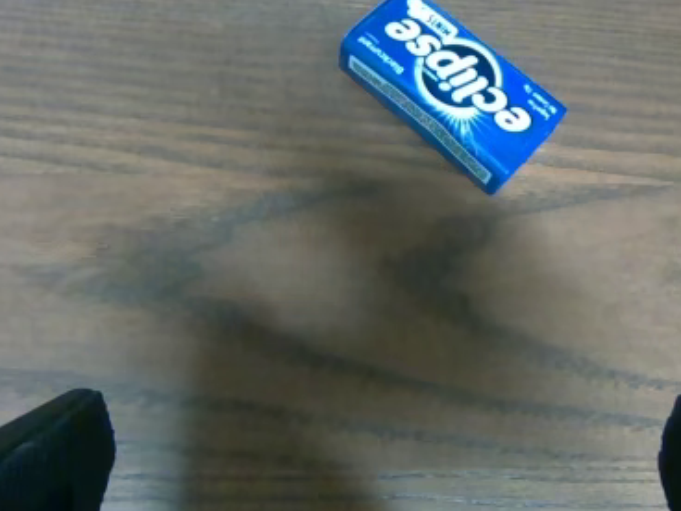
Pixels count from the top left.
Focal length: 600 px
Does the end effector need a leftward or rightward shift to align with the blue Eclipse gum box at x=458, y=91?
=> Right.
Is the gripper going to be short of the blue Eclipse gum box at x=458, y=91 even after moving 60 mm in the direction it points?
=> Yep.
